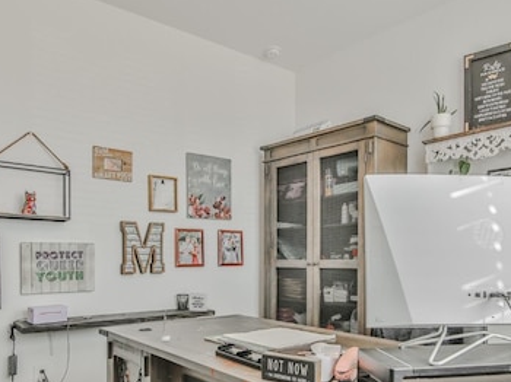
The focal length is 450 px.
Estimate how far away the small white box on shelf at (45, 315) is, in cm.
272.3
